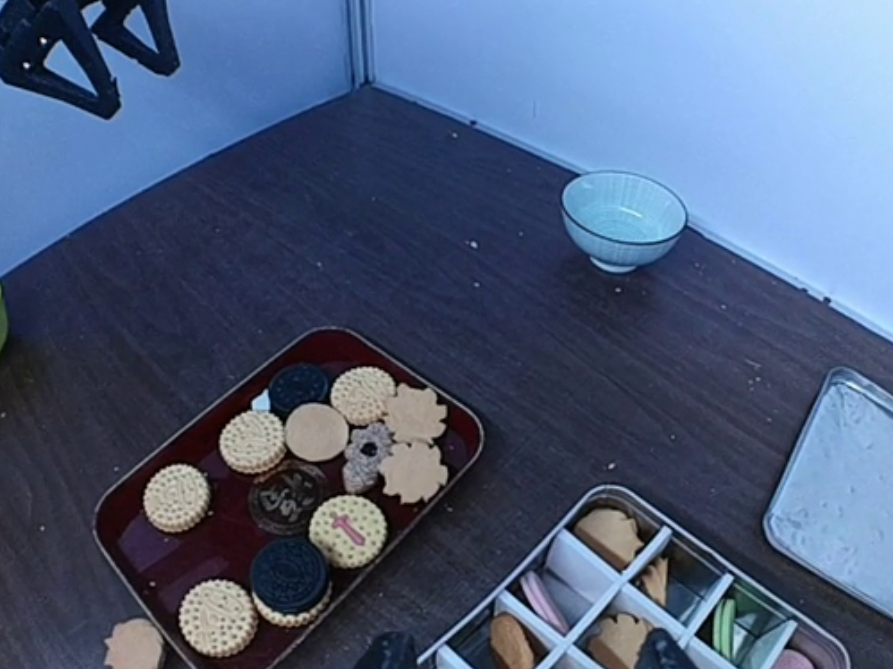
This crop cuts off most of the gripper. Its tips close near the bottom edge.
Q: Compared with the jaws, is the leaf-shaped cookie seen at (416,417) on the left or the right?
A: Left
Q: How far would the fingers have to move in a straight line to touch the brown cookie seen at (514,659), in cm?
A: 21.1 centimeters
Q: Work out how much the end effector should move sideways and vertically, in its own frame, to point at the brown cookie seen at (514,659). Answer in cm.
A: 0.2 centimeters to the left, 17.1 centimeters down
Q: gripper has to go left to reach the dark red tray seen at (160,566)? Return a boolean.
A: True
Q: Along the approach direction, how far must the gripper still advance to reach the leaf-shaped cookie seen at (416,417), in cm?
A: 28.0 centimeters
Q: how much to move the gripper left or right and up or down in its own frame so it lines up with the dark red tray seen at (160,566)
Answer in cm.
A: 22.6 centimeters to the left, 17.5 centimeters down
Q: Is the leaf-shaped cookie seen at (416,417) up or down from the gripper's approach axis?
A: Down
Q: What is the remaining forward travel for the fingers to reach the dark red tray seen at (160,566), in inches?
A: 6.7 inches
